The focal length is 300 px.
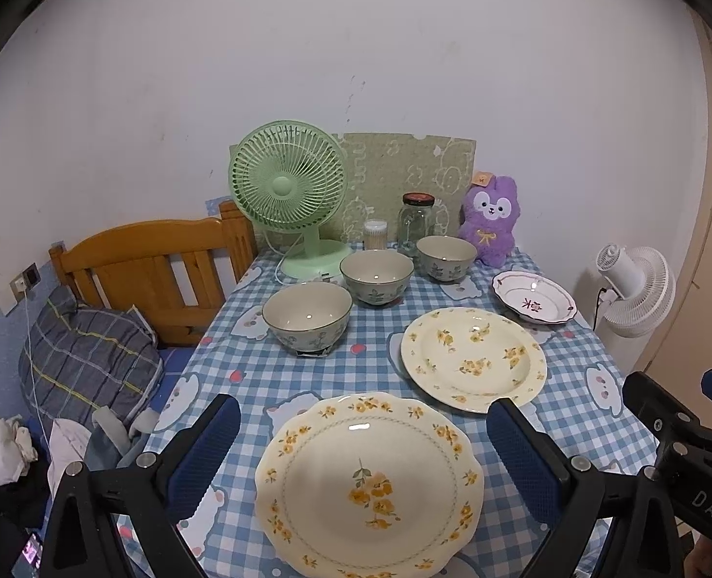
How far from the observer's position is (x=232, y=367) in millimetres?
401

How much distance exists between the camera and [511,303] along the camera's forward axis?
50.6cm

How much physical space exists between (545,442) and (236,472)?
1.020ft

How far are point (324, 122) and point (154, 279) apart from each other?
689 mm

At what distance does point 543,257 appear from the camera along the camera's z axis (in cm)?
75.9

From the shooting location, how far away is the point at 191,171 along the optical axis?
657mm

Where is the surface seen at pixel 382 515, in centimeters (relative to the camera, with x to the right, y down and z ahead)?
(2.3, 20.9, 21.9)

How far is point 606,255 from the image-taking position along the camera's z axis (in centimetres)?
60.3

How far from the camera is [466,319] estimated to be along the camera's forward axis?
17.33 inches

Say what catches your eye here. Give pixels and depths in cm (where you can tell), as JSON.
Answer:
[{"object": "green desk fan", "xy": [288, 200], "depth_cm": 48.6}, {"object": "purple plush", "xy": [489, 221], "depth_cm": 61.1}, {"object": "toothpick box", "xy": [374, 235], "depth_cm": 67.3}, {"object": "glass jar", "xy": [415, 223]}, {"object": "round cream flowered plate", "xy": [473, 357], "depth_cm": 39.6}, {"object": "red motif", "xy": [535, 304], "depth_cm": 50.1}]

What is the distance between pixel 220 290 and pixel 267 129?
0.544m

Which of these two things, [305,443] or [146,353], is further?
[146,353]

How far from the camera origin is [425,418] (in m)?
0.291

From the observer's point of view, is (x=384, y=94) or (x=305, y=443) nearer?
(x=305, y=443)

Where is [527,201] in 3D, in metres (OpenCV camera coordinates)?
(0.451, -0.242, 0.678)

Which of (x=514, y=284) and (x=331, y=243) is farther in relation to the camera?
(x=331, y=243)

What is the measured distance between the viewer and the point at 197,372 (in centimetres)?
38.3

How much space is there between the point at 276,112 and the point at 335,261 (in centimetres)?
38.4
